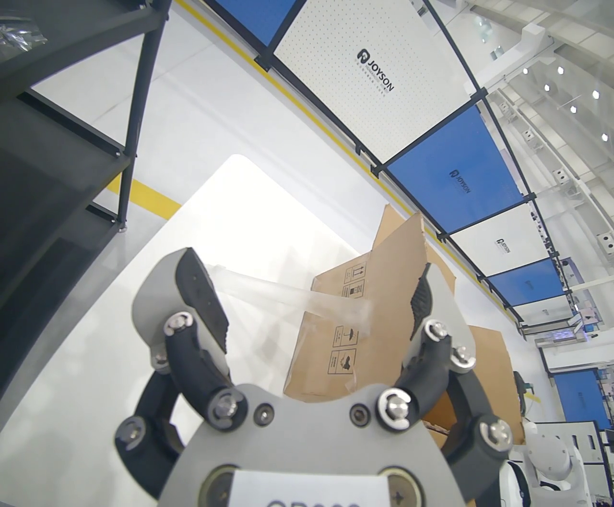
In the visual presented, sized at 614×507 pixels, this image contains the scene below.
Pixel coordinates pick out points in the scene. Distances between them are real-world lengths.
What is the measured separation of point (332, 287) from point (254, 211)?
0.222 metres

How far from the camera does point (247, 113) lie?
1.535 m

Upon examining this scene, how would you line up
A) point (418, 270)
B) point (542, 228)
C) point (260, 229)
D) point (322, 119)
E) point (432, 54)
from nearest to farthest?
1. point (418, 270)
2. point (260, 229)
3. point (432, 54)
4. point (322, 119)
5. point (542, 228)

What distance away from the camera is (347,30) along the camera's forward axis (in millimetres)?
1600

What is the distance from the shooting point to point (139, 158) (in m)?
0.986

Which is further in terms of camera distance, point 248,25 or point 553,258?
point 553,258

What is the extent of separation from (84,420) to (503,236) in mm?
3944

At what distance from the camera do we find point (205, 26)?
157.0cm

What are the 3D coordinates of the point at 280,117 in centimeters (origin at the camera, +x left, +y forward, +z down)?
(24.8, 177.1, -107.1)

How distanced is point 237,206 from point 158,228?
0.719 metres

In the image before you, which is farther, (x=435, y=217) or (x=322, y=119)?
(x=435, y=217)

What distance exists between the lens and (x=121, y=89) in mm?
1020

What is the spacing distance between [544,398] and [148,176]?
270.54 inches

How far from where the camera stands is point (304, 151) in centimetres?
180.9

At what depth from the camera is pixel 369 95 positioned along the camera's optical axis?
1942 millimetres

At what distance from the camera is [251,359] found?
0.362 m

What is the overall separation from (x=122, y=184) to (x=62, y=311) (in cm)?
48.0

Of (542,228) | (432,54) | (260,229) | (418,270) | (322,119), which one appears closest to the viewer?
(418,270)

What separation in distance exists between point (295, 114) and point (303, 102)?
0.282m

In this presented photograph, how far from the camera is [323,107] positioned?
6.858 feet

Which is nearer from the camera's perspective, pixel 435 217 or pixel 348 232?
pixel 348 232

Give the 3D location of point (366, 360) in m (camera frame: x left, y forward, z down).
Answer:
(-0.067, 0.284, 0.134)

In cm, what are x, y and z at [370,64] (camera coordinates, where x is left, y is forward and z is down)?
(-45.8, 175.2, -150.7)
